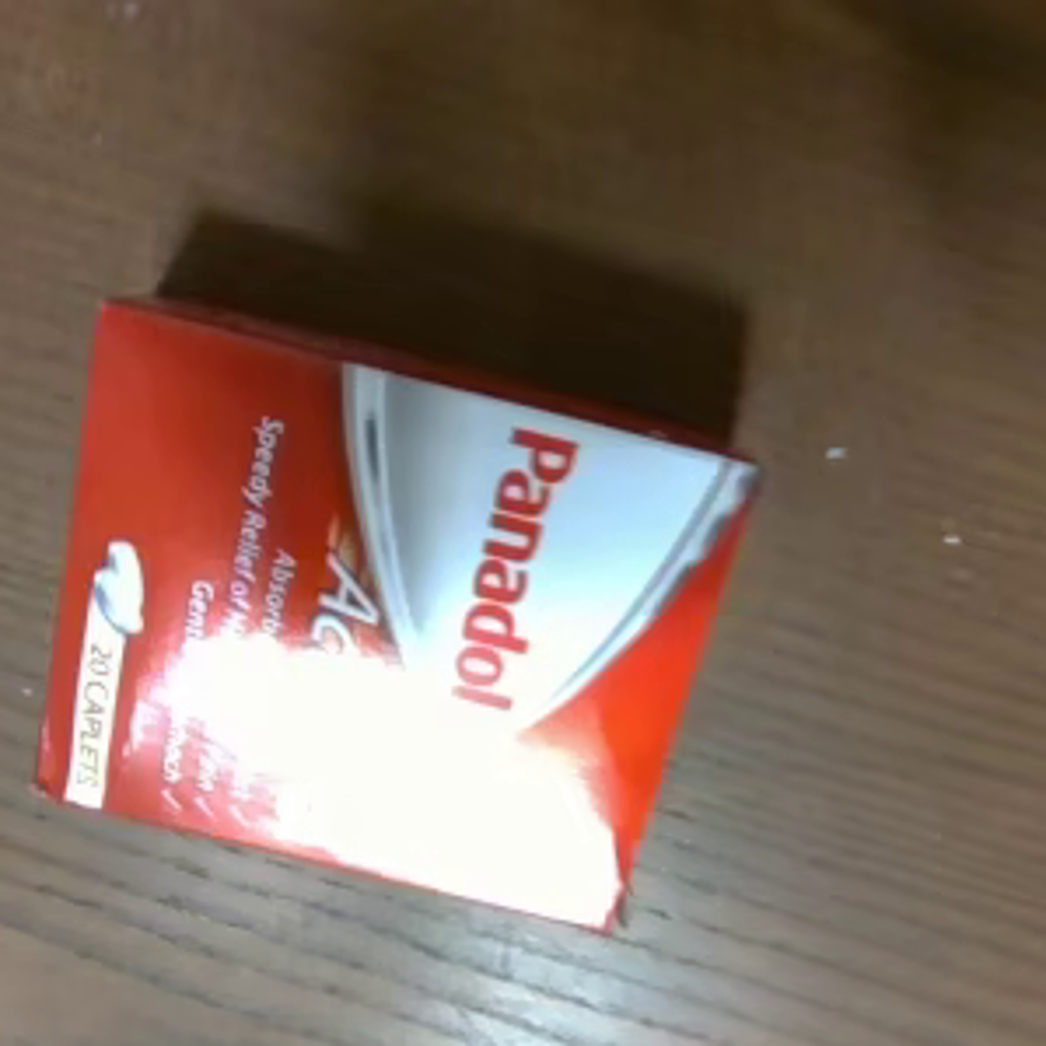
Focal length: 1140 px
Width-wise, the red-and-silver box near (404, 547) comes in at 8.2 centimetres.
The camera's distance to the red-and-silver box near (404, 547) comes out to 14.4 centimetres.
